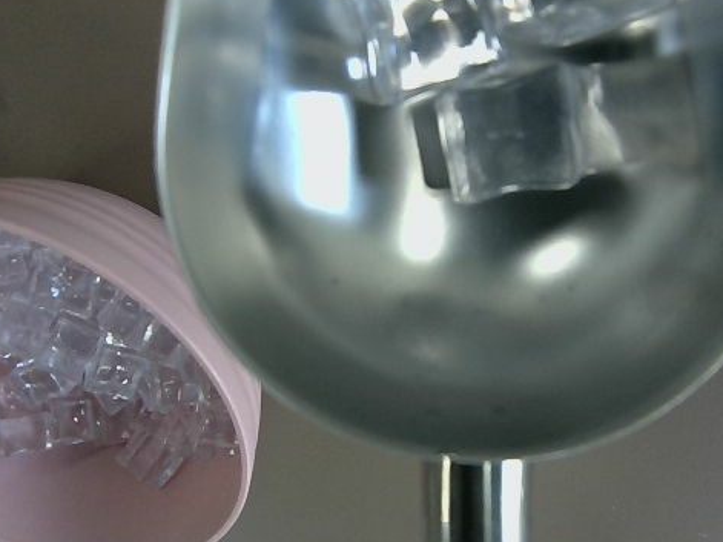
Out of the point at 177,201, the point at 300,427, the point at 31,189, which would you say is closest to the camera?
the point at 177,201

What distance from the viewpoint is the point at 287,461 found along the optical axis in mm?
429

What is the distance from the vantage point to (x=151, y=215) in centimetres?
30.4

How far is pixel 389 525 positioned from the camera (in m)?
0.44

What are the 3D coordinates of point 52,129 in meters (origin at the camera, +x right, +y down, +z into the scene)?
(-0.142, -0.065, 0.340)

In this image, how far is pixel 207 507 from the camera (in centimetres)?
33.7

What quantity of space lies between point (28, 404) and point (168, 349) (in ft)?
0.33

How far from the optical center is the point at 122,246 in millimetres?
266

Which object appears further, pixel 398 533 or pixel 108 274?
pixel 398 533

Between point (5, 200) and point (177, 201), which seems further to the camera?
point (5, 200)

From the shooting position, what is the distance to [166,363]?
31.9 centimetres

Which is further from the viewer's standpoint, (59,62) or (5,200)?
(59,62)

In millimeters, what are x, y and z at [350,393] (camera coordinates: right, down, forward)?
(-3, 32, 185)

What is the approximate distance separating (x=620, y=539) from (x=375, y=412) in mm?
298

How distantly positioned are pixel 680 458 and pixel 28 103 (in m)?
0.37

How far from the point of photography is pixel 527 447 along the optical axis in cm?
18.6

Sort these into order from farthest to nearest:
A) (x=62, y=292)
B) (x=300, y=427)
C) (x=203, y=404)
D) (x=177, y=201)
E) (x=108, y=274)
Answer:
(x=300, y=427), (x=203, y=404), (x=62, y=292), (x=108, y=274), (x=177, y=201)

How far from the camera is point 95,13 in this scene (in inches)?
12.02

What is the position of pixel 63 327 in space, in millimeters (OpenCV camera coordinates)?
(-129, 25, 315)

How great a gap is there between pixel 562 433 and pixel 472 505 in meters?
0.10

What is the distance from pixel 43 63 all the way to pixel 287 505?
0.29 m

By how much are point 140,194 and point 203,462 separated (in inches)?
5.33

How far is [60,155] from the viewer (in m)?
0.35
